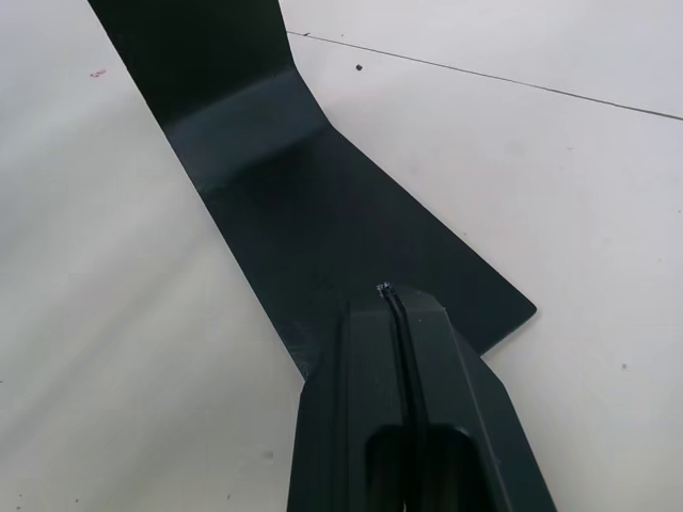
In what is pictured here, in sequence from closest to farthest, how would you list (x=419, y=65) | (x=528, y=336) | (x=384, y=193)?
(x=528, y=336) → (x=384, y=193) → (x=419, y=65)

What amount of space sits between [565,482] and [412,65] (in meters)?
0.146

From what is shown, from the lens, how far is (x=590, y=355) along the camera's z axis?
0.094 meters

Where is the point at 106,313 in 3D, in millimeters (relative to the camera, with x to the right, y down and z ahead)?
(-67, 17, 118)

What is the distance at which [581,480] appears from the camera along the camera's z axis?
0.080 metres

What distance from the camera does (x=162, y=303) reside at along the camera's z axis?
118 millimetres

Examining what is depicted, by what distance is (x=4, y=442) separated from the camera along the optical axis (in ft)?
0.331

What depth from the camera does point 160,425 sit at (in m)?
0.098

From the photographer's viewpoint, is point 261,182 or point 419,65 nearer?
point 261,182

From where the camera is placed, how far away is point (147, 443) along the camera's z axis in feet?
0.315

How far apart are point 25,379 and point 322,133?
0.115 meters

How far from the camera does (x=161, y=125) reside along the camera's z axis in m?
0.136

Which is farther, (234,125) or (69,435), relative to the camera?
(234,125)

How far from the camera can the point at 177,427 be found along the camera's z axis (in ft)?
0.319

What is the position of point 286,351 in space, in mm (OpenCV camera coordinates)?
(-13, 24, 103)
